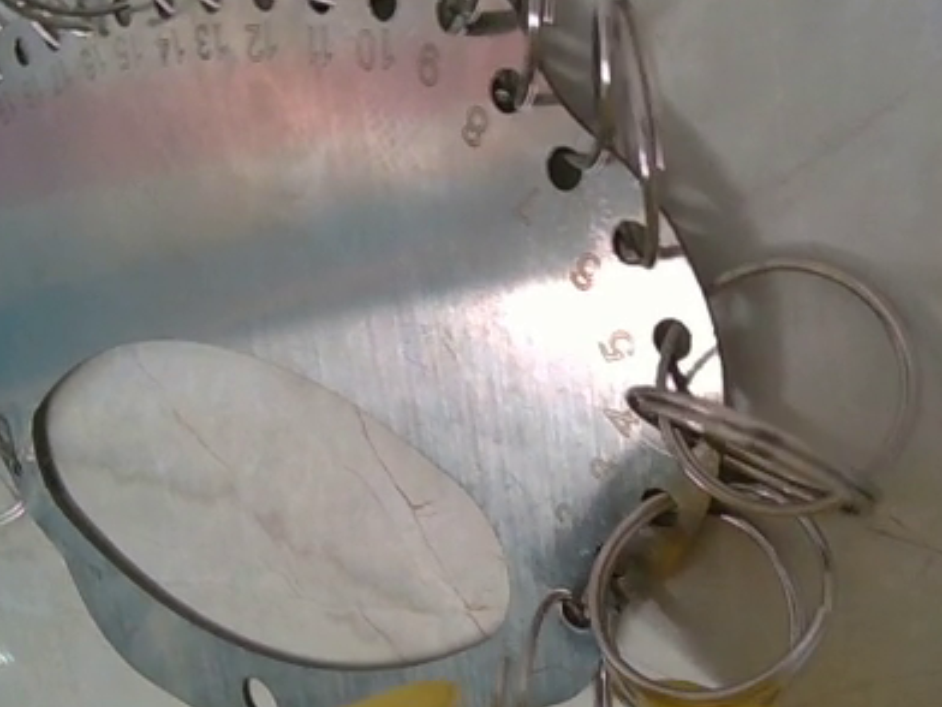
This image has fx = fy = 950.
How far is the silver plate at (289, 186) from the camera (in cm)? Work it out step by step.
Actual size ≈ 9.9 cm
Opposite edges: (99, 34), (526, 622)
Size in pixels = √((526 − 99)² + (622 − 34)²) = 727 px
Distance = focal length × actual size / size in pixels = 950 × 9.9 / 727 = 12.9 cm
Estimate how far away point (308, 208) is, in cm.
12.0
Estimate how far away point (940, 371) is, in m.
0.079
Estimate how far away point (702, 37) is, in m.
0.085
